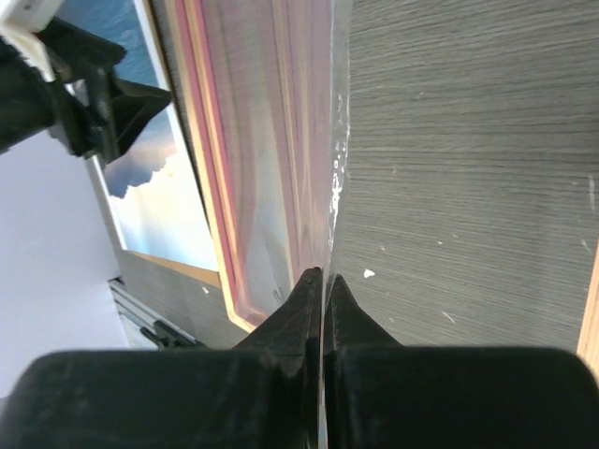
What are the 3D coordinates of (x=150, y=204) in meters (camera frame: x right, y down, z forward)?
(-0.191, -0.026, 0.540)

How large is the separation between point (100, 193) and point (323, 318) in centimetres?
67.4

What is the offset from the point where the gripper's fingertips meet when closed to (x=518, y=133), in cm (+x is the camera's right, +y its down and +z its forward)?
(9.4, -6.3, 3.4)

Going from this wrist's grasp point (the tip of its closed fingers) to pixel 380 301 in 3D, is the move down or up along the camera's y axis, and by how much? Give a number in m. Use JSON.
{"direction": "down", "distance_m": 0.036}

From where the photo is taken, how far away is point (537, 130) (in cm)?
17.6

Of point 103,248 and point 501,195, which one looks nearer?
point 501,195

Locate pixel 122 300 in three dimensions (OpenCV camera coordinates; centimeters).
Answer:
(-34.0, 14.8, 80.7)

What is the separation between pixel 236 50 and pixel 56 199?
0.587 metres

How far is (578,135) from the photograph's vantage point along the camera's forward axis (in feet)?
0.540

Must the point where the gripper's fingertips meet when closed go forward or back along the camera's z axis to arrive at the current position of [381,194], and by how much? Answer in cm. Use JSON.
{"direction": "forward", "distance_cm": 10.7}

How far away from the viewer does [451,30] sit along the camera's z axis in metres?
0.191

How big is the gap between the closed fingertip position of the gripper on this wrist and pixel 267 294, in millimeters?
262

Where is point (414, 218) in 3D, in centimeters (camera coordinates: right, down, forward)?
(7.1, -0.4, 24.4)

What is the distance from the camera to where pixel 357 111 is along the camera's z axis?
0.249 m

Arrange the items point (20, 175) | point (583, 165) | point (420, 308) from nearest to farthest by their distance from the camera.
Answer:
point (583, 165) → point (420, 308) → point (20, 175)

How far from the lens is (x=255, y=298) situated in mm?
421

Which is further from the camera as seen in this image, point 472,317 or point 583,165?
point 472,317

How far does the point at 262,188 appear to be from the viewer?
1.142ft

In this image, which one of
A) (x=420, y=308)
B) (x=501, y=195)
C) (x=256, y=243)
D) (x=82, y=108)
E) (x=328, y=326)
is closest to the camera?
(x=328, y=326)

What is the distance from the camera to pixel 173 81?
40.0cm

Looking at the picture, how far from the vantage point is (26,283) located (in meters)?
0.745

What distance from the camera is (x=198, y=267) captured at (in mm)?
494

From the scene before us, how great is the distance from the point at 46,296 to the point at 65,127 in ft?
1.940

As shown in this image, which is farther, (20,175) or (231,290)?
(20,175)

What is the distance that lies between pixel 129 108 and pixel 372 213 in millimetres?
211

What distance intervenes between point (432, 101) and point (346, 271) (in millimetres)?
143

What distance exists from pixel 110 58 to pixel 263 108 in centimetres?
16.7
